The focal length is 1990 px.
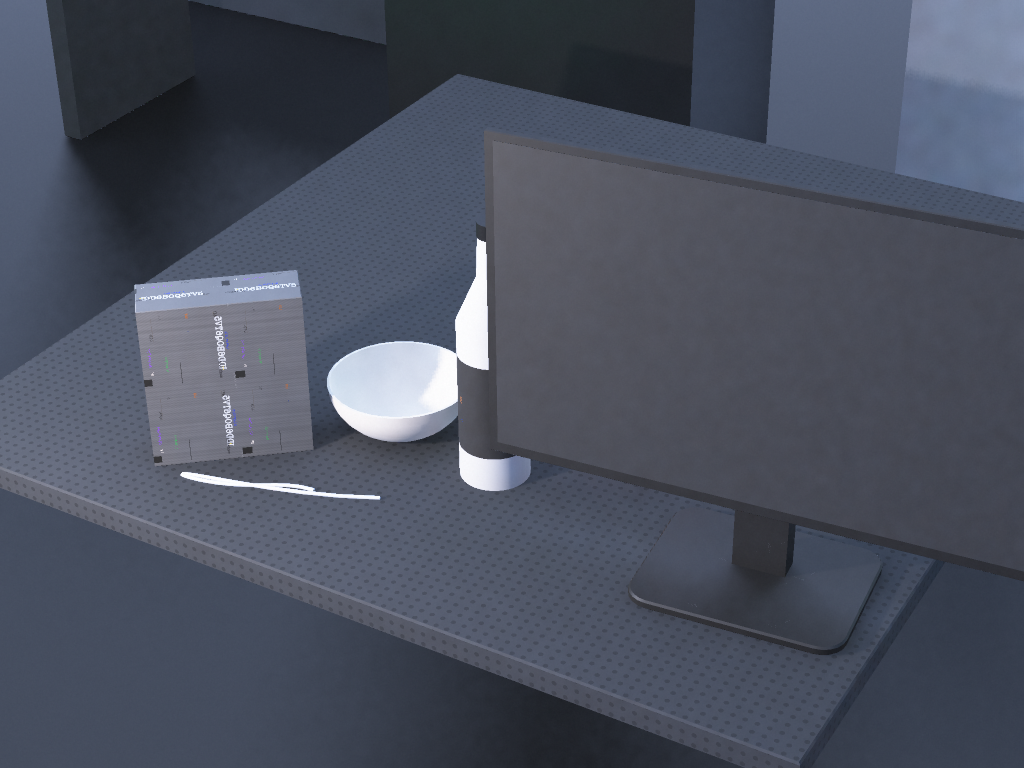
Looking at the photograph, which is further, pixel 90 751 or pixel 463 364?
pixel 90 751

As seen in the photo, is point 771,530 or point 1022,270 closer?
point 1022,270

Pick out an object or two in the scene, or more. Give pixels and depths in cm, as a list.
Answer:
- bowl (396, 390): 225.2 cm

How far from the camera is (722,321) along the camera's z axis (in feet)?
5.995

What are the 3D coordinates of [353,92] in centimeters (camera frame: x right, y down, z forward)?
(-37.1, -68.3, 467.4)

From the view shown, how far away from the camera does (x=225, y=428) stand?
2.137m

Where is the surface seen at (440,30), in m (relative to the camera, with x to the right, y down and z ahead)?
(-0.127, -0.629, 3.550)

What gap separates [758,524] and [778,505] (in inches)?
1.67

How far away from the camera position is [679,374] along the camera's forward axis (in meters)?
1.877

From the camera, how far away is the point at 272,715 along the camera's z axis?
283.6cm

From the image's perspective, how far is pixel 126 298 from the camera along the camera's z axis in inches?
96.84

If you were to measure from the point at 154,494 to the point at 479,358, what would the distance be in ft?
1.254

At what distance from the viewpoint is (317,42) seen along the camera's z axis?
16.185 feet

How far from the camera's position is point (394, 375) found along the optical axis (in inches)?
88.82

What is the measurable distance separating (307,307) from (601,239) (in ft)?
2.247

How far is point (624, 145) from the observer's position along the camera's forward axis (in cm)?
281.6

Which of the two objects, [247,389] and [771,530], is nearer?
[771,530]

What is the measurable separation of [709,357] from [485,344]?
26.2cm
